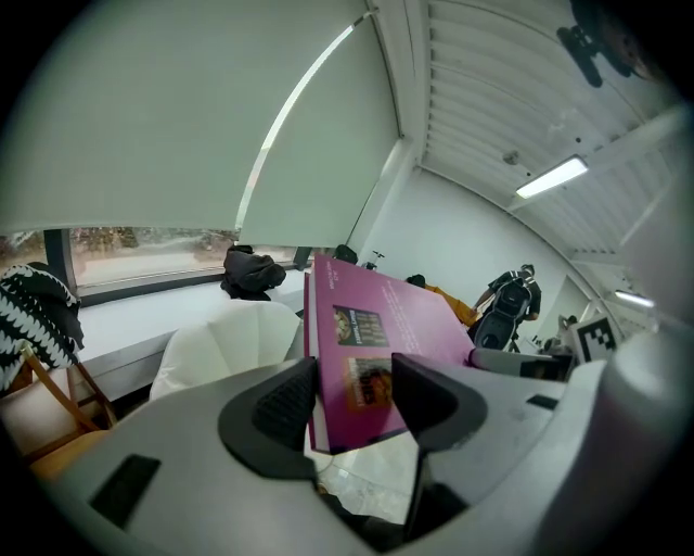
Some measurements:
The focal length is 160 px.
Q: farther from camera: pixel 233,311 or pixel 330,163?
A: Pixel 330,163.
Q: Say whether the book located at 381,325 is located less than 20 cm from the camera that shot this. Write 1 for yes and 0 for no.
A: 1
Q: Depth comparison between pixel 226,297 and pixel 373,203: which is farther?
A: Pixel 373,203.
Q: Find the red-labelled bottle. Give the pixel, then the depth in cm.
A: I don't see any red-labelled bottle in this image.
